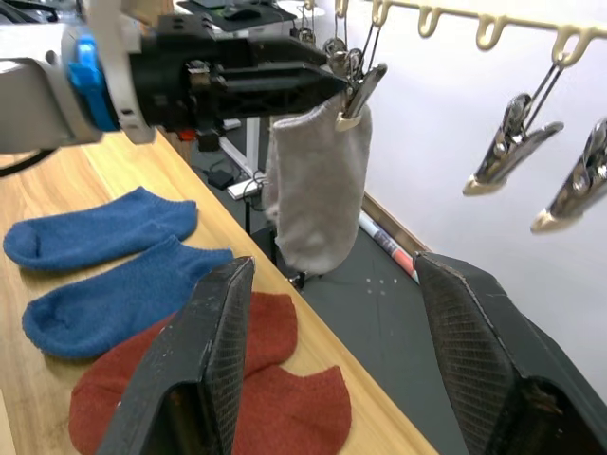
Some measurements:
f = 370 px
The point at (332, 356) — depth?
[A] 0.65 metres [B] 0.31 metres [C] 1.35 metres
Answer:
[B]
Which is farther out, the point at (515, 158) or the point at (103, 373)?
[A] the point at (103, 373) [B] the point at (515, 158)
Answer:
[A]
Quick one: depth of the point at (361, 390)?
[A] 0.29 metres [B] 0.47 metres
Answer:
[A]
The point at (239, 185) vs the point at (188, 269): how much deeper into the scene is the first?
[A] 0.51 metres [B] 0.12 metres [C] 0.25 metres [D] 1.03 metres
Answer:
[D]
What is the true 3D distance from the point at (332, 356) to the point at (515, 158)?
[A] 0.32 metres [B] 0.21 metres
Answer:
[B]
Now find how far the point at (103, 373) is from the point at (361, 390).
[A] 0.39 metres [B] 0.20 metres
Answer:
[B]
